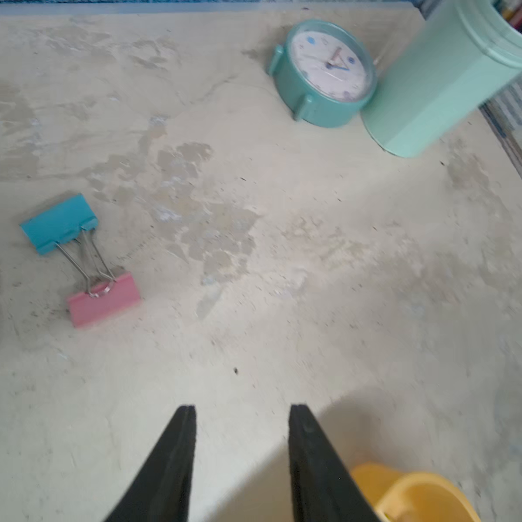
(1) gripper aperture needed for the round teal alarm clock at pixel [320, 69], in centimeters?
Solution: 11.2
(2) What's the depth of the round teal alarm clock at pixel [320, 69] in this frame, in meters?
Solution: 0.348
